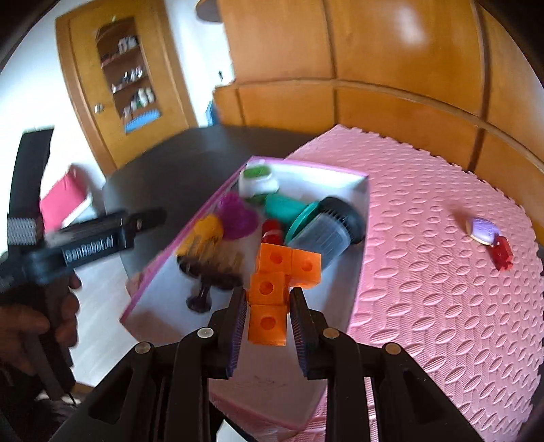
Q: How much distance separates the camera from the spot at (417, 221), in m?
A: 0.232 m
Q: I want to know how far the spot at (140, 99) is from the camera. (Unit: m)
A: 1.825 m
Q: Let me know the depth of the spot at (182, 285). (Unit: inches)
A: 8.3 in
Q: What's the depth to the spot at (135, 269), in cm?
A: 26.6 cm
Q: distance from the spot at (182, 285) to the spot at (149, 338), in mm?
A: 71 mm
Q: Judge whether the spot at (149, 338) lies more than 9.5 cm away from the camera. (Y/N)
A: Y
